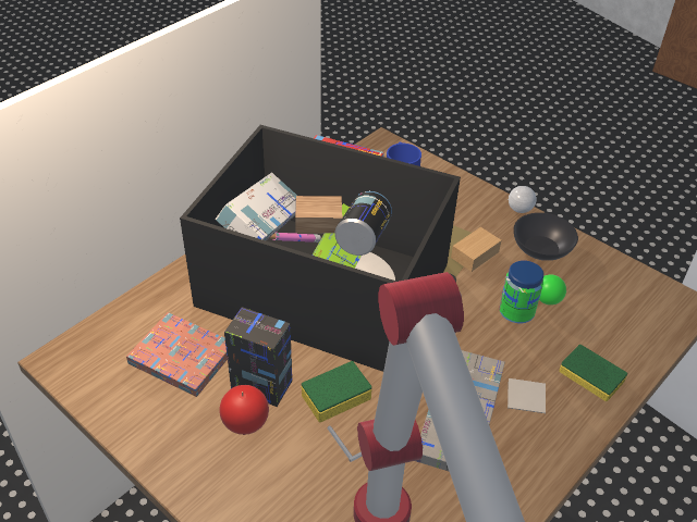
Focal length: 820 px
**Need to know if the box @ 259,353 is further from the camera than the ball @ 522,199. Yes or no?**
no

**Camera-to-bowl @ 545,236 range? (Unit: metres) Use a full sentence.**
From where the picture was taken, the bowl @ 545,236 is about 1.69 m away.

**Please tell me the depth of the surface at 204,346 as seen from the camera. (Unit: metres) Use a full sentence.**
The estimated depth of the surface at 204,346 from the camera is 1.44 m.

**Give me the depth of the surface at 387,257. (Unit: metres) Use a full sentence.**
The camera is separated from the surface at 387,257 by 1.64 m.

